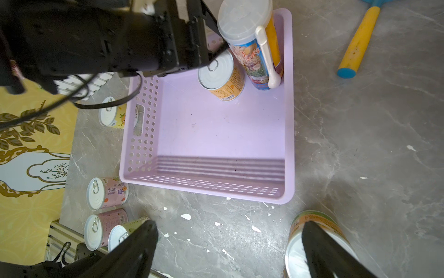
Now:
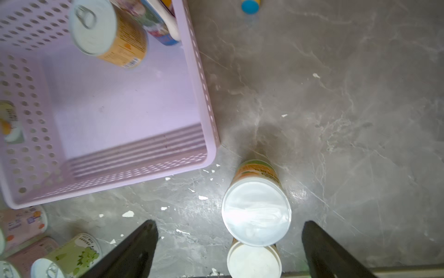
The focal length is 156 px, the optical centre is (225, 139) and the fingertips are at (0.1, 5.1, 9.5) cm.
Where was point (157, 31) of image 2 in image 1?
[259, 80]
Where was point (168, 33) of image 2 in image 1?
[266, 82]
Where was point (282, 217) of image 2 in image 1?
out of view
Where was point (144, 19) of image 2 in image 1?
[256, 73]
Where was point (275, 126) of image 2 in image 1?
[350, 186]
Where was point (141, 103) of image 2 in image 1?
[225, 128]
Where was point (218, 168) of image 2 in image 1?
[278, 206]
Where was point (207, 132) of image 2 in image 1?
[289, 173]
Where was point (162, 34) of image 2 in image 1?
[261, 82]
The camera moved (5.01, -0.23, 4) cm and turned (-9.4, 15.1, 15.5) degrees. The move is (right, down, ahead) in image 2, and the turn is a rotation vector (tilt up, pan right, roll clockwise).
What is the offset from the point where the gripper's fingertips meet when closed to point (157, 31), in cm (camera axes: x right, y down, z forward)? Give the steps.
Match in image 1: (259, 80)
Lens distortion: small
Corrected for the turn = (259, 80) rotated by (9.4, -15.1, -15.5) degrees = (197, 47)
Disparity in x = 197 - 157 = 40 px
Pixels from centre = 197 - 225 = -28 px
Depth = (focal length × move right - pixels from centre × move ahead) / disparity = (156 × 5.01 - (-28) × 4) / 40 = (781.56 - (-112)) / 40 = 893.56 / 40 = 22.3 cm
Right of the camera ≈ -9.9 cm
Down from the camera ≈ -14.4 cm
From the fingertips = (right, down, depth) - fingertips = (-9.9, -14.4, 22.3) - (0.1, 5.1, 9.5) = (-10.0, -19.5, 12.8) cm
Between the fingers? no
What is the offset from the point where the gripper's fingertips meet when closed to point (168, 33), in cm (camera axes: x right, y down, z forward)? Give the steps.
Match in image 1: (266, 82)
Lens distortion: small
Corrected for the turn = (266, 82) rotated by (9.4, -15.1, -15.5) degrees = (205, 49)
Disparity in x = 205 - 168 = 37 px
Pixels from centre = 205 - 225 = -20 px
Depth = (focal length × move right - pixels from centre × move ahead) / disparity = (156 × 5.01 - (-20) × 4) / 37 = (781.56 - (-80)) / 37 = 861.56 / 37 = 23.3 cm
Right of the camera ≈ -8.6 cm
Down from the camera ≈ -14.8 cm
From the fingertips = (right, down, depth) - fingertips = (-8.6, -14.8, 23.3) - (0.1, 5.1, 9.5) = (-8.7, -19.9, 13.8) cm
Between the fingers? no
